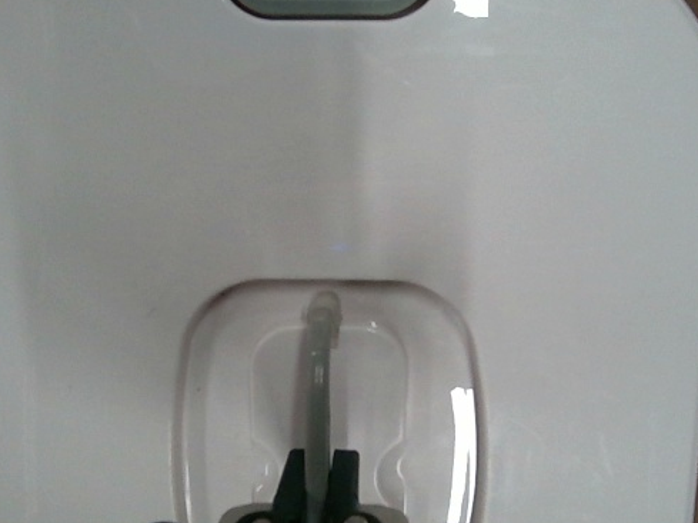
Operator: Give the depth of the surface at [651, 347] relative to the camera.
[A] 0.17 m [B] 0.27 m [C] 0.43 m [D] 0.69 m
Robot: [A] 0.17 m
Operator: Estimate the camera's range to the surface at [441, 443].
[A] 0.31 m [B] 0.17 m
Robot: [B] 0.17 m
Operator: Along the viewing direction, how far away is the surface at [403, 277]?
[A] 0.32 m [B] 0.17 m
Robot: [B] 0.17 m
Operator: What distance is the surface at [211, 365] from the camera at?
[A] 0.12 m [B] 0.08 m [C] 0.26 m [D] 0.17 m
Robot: [D] 0.17 m
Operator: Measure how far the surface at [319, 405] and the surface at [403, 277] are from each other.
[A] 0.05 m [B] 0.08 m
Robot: [A] 0.05 m
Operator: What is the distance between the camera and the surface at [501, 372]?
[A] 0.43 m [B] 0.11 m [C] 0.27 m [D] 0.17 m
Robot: [D] 0.17 m
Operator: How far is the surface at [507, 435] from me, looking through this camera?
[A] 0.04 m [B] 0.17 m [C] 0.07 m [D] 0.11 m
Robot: [B] 0.17 m
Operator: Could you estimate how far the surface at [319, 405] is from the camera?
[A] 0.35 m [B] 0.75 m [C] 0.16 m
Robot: [C] 0.16 m
